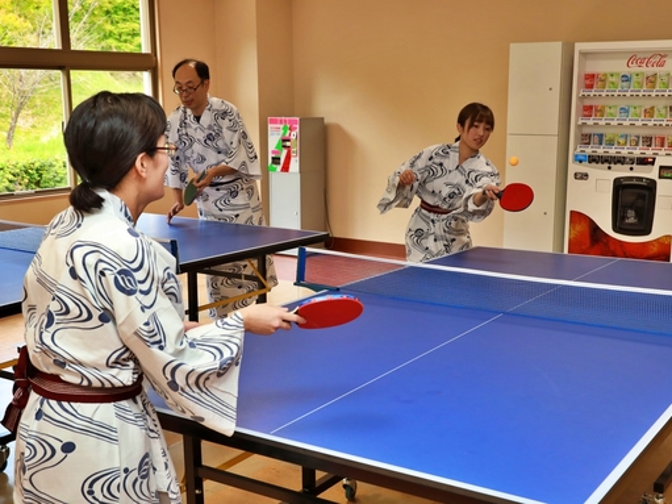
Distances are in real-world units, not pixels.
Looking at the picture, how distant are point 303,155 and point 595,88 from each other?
3021 millimetres

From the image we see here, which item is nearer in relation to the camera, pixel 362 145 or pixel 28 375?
pixel 28 375

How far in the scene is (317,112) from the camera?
8825mm

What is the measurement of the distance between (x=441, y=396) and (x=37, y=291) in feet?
3.26

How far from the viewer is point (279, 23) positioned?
8713 mm

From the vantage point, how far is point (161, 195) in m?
1.93

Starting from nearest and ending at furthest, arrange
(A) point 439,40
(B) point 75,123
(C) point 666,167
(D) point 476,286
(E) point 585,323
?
(B) point 75,123 → (E) point 585,323 → (D) point 476,286 → (C) point 666,167 → (A) point 439,40

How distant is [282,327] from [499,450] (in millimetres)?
559

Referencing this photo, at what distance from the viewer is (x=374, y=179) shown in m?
8.49

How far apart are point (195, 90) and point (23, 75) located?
305 cm

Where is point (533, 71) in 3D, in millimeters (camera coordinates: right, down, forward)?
(1546, -1412, 6641)

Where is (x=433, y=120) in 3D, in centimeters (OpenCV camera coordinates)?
(91, -124, 799)

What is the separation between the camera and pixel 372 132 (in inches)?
332

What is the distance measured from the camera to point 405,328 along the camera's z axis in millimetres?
2814

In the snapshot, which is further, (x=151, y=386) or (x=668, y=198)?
(x=668, y=198)

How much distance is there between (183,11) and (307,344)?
6.53 metres

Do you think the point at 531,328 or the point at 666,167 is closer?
the point at 531,328

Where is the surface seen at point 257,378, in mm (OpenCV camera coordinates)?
(-211, 339, 2300)

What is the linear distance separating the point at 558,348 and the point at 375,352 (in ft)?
1.84

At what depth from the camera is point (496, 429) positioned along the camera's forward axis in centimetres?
193

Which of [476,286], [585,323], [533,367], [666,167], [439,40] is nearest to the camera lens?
[533,367]

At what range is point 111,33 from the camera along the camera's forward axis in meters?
7.95

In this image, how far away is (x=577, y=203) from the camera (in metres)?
6.62
